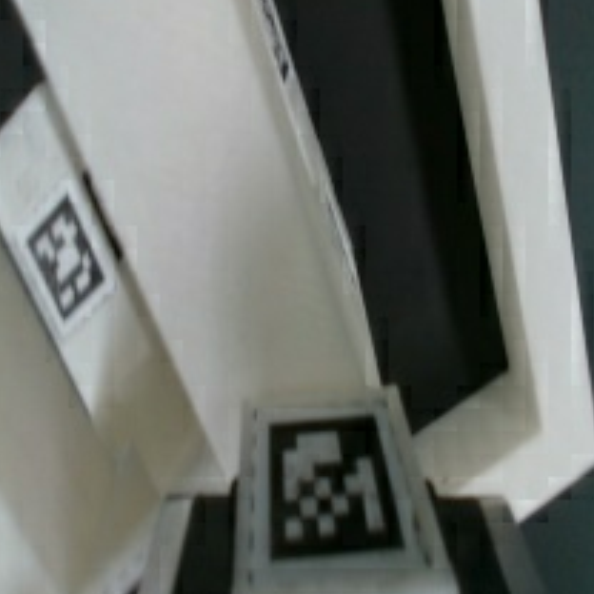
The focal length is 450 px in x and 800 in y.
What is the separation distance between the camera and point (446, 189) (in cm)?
18.3

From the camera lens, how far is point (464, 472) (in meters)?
0.18

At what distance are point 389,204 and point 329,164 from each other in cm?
2.7

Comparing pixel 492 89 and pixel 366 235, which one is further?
pixel 366 235

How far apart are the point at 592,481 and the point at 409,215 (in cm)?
11.9

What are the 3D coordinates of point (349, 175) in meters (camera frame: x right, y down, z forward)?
(0.021, -0.028, 0.181)

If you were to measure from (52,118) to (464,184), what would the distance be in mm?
154

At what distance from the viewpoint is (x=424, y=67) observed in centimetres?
17.3

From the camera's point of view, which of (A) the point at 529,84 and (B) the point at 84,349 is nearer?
(A) the point at 529,84

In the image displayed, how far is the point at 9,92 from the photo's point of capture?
175mm

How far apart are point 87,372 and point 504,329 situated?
0.17m

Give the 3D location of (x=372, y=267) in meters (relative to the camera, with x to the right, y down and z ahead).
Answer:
(0.032, -0.007, 0.190)

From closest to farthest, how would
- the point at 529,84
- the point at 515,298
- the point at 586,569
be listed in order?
the point at 529,84 < the point at 515,298 < the point at 586,569

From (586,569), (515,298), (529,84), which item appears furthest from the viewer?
(586,569)

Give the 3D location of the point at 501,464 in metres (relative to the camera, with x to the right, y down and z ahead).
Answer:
(0.079, 0.036, 0.175)

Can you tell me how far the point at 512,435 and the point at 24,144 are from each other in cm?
19.0

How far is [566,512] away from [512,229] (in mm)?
108

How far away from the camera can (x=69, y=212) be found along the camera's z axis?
0.16 m

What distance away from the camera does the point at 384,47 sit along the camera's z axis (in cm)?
17.1

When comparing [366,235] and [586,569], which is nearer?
[366,235]

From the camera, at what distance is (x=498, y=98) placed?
14.7 cm

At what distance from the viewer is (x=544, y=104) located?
0.482 feet

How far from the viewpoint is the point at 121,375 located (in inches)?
6.77
